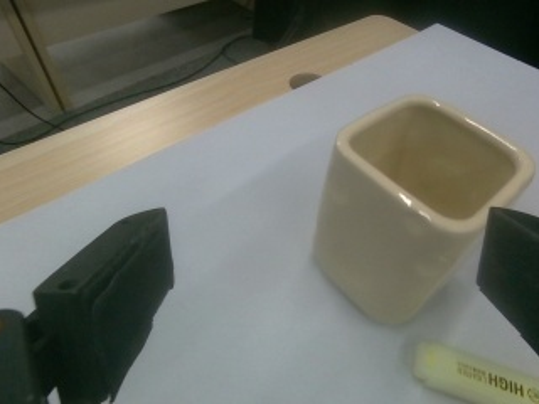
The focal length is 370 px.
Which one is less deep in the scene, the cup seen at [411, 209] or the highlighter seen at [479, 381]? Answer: cup
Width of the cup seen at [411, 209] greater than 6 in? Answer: nope
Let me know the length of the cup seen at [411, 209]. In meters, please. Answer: 0.125
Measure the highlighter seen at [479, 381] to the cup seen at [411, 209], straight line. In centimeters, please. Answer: 12.0
